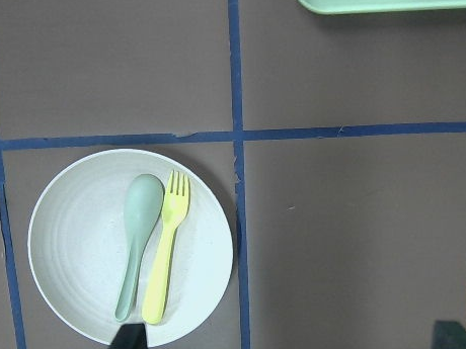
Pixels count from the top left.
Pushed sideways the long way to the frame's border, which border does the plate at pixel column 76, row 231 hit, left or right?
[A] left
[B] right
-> B
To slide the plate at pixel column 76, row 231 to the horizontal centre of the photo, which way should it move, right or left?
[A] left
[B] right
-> B
